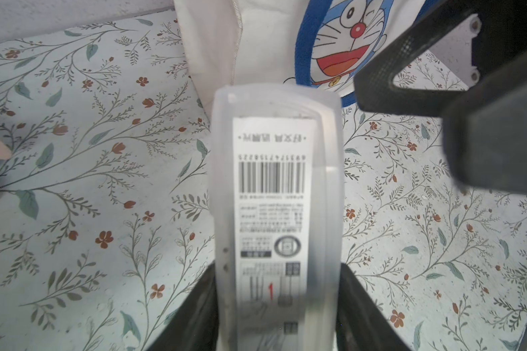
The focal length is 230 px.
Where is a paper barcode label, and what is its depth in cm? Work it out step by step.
Position in the image: (273, 141)
Endpoints: (235, 232), (308, 235)
Span in the image = √((308 - 235)² + (235 - 232)²) = 73 px
Actual span ≈ 2.5 cm
Distance from the camera = focal length · actual span / span in the image = 230 · 2.5 / 73 = 7.9 cm
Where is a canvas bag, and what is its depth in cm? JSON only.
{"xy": [288, 17], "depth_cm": 18.2}
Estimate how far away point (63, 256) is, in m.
0.230
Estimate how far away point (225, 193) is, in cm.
7.5
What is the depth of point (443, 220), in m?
0.341
